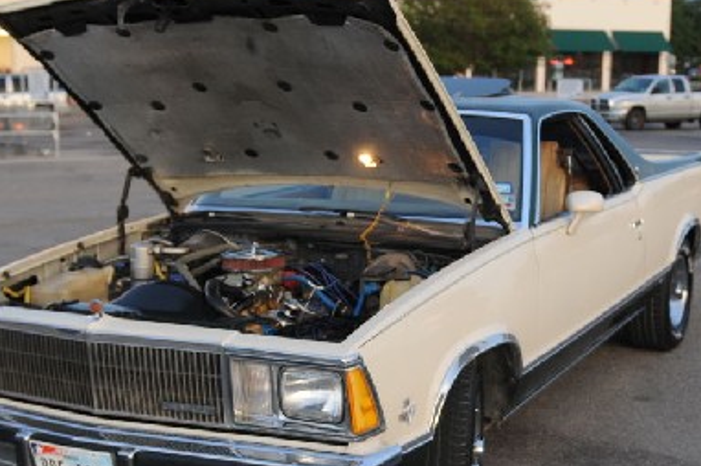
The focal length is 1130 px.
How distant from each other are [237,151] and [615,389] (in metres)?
2.44

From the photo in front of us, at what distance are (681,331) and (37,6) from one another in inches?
176

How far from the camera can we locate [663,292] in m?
6.55

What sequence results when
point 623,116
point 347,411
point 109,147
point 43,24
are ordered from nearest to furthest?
point 347,411 < point 43,24 < point 109,147 < point 623,116

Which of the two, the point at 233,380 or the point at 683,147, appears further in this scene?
the point at 683,147

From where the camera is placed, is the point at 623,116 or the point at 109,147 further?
the point at 623,116

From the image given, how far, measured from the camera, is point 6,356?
156 inches

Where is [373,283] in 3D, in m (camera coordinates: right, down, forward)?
(0.09, 0.20, 4.58)

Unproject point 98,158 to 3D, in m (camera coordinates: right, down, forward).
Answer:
(-4.89, -1.44, 22.14)

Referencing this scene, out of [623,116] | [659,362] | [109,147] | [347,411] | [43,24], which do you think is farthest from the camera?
[623,116]

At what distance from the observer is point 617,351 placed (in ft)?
22.4

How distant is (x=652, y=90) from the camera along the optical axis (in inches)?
1247

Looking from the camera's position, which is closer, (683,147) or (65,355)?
(65,355)

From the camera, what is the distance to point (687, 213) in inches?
273

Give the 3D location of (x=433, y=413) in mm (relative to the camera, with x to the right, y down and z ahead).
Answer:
(282, 610, 3792)

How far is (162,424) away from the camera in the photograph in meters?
3.69

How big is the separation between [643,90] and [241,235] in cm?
2801

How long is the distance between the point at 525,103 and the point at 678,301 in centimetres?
217

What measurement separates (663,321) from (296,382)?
3674 mm

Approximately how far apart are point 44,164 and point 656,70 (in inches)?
2076

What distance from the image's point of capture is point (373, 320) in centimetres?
367

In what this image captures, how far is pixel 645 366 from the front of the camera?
6526mm

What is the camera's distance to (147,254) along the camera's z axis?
15.7 feet
